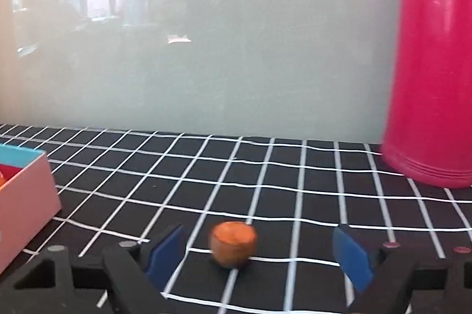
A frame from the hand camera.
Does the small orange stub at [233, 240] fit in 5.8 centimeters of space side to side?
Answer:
Yes.
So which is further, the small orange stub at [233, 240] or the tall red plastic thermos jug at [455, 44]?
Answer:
The tall red plastic thermos jug.
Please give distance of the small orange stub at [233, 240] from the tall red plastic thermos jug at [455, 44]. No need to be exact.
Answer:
25 centimeters.
